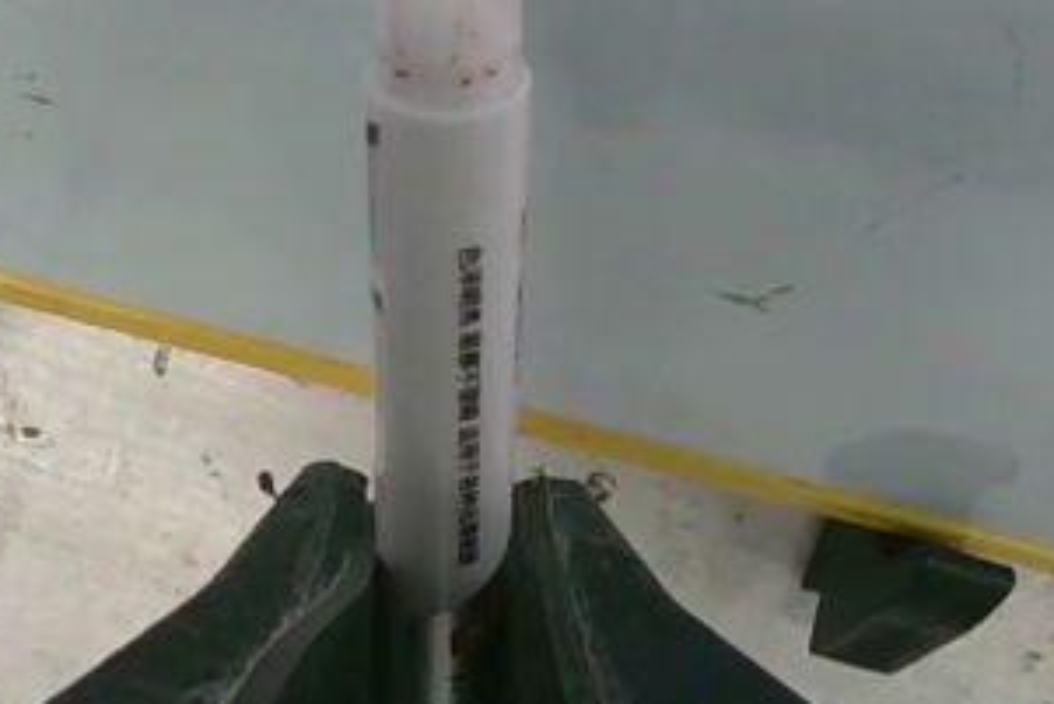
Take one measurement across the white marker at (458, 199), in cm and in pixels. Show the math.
Physical size: about 1.0 cm
Endpoints: (371, 197), (528, 201)
Apparent size = sqrt((528 - 371)^2 + (201 - 197)^2) = 157 px
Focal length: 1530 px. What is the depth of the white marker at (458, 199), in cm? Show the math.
Distance from the camera = focal length * physical size / apparent size = 1530 * 1.0 / 157 = 9.7 cm
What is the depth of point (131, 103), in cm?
14.3
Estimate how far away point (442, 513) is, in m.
0.112
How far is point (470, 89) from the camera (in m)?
0.093
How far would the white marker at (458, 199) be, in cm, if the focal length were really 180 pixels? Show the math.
Distance from the camera = focal length * physical size / apparent size = 180 * 1.0 / 157 = 1.1 cm
